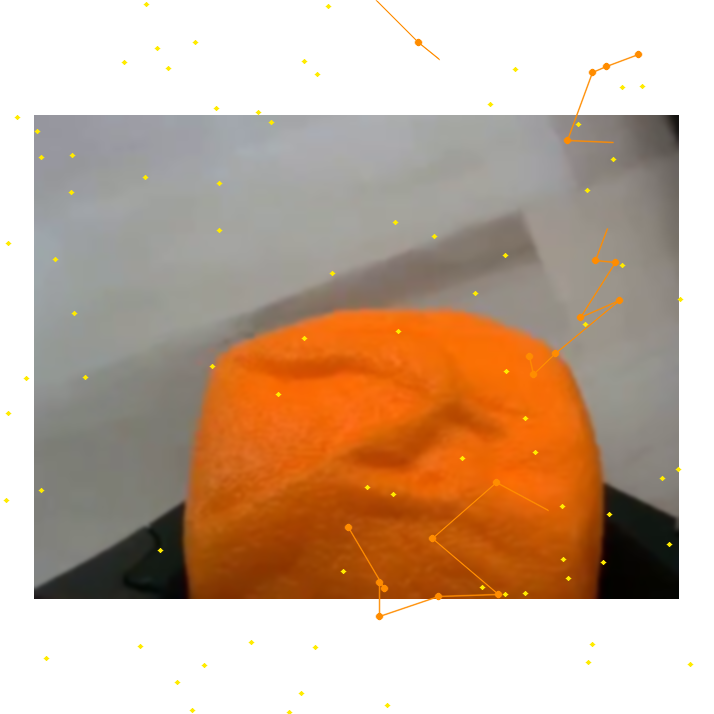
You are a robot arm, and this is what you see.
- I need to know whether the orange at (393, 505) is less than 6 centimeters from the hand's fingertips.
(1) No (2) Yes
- (2)
